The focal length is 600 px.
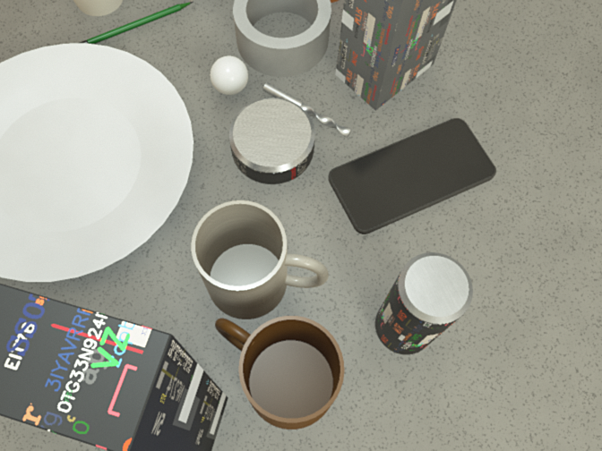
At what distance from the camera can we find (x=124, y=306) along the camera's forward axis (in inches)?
21.86

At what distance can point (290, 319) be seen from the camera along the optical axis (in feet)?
1.53

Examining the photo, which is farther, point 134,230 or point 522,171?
point 522,171

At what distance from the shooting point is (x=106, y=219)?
22.90 inches

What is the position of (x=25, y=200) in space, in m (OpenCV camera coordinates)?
(-0.275, -0.025, 0.589)

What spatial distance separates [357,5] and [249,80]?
0.523 ft

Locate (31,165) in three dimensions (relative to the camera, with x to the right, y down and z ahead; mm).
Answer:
(-276, -62, 604)

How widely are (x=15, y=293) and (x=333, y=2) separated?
53.6 centimetres

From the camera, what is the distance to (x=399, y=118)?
0.64m

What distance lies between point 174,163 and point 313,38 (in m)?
0.19

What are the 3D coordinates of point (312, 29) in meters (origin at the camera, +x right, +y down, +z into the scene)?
(0.011, -0.203, 0.619)

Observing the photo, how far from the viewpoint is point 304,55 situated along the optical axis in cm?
62.9

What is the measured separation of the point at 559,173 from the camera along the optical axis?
61.6cm

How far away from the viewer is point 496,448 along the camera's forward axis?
51.6 centimetres

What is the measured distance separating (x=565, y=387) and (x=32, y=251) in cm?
50.2

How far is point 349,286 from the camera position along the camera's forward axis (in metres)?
0.57

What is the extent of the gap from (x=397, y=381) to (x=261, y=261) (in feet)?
0.54

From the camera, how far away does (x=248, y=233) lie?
21.60 inches

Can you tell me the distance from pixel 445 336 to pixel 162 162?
0.32 m
